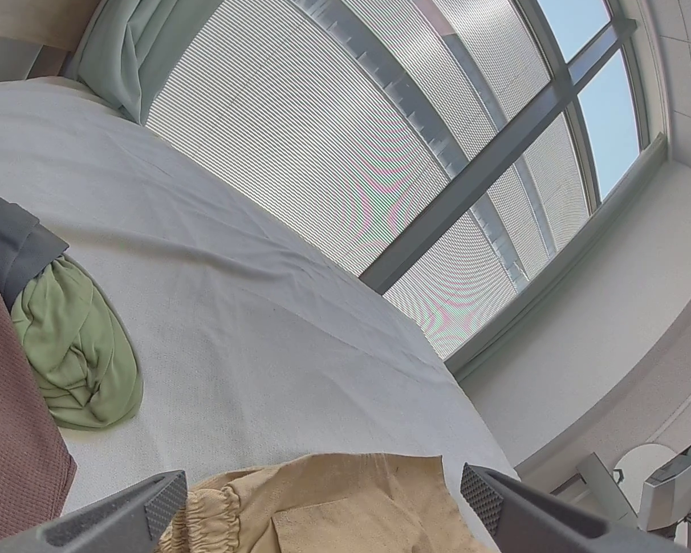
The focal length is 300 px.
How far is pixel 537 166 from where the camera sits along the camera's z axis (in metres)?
1.56

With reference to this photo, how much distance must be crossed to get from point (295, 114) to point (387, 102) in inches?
15.75

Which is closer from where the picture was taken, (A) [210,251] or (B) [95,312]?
(B) [95,312]

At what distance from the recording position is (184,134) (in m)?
0.94

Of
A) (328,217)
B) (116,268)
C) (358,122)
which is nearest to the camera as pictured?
(116,268)

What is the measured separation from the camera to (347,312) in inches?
32.63

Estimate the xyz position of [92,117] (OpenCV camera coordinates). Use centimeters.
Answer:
(-60.3, -42.2, 54.1)

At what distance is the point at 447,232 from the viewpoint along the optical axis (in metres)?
1.55

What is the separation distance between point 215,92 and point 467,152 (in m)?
1.20

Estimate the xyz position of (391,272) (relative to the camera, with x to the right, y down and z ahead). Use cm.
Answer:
(23.9, -2.2, 152.7)

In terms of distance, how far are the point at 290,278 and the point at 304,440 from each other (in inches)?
17.06

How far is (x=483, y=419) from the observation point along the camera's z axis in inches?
70.65

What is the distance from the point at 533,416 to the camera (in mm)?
1616

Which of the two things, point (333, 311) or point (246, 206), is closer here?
point (333, 311)

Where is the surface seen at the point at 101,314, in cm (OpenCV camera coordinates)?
(-19.4, 2.4, 18.9)

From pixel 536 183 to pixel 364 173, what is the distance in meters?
1.11

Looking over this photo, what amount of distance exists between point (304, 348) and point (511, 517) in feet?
1.42

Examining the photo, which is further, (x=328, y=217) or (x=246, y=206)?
(x=328, y=217)

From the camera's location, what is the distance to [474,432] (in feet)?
2.83

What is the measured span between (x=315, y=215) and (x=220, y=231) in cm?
77.0

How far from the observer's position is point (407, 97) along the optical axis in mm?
1202

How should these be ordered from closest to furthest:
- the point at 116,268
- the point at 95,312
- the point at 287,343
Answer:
the point at 95,312 → the point at 116,268 → the point at 287,343

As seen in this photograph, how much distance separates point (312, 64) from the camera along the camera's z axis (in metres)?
0.99
